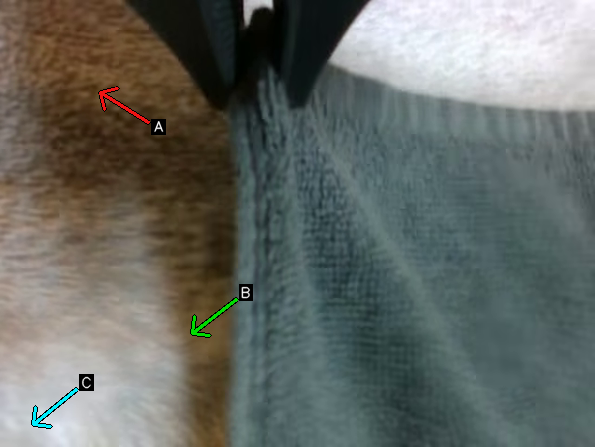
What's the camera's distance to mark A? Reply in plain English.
11.7 cm from the camera.
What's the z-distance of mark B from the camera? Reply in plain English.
Close to 11.4 cm.
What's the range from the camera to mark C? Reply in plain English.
Mark C sits about 10.6 cm away.
